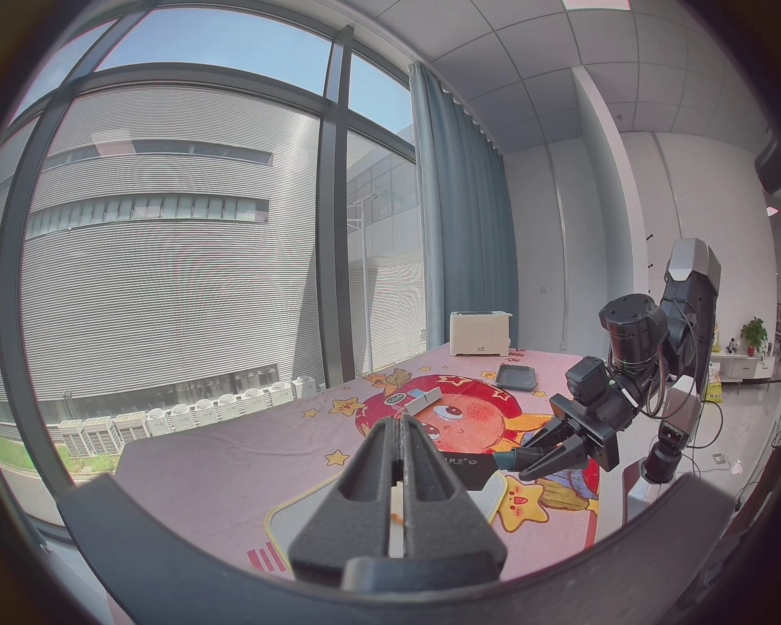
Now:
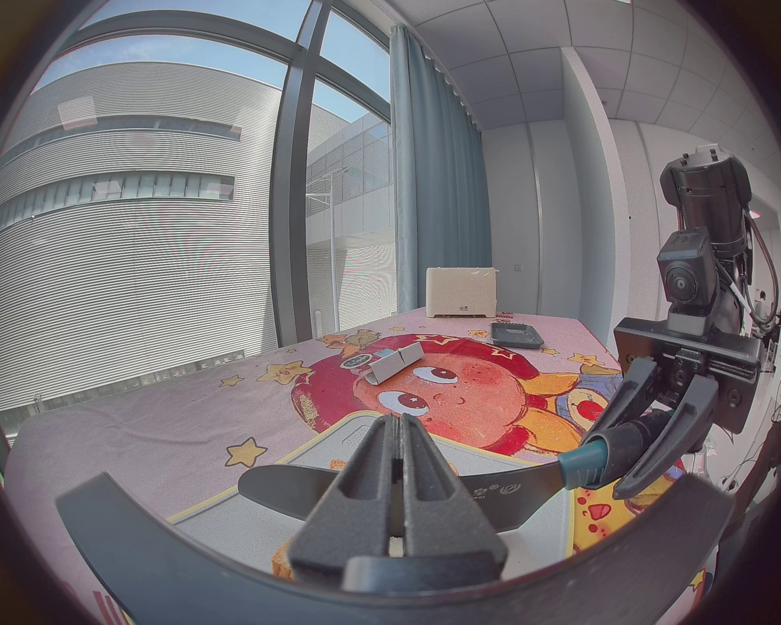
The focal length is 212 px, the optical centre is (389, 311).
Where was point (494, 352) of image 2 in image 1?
[495, 394]
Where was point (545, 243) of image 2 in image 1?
[570, 264]
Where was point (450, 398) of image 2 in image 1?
[454, 428]
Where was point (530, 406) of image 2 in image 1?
[503, 437]
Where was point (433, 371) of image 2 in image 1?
[447, 409]
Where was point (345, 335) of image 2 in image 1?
[384, 375]
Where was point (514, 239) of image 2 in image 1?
[540, 261]
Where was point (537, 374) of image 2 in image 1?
[520, 414]
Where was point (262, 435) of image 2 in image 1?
[344, 448]
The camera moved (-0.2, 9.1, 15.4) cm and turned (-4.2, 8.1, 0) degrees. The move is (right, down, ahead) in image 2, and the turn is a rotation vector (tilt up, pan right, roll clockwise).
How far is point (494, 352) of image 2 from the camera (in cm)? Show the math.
Same point in image 1: (495, 394)
Lens distortion: too large to triangulate
Estimated depth ≈ 36.1 cm
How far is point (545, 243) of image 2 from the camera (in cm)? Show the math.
Same point in image 1: (570, 264)
Lens distortion: too large to triangulate
Estimated depth ≈ 215.2 cm
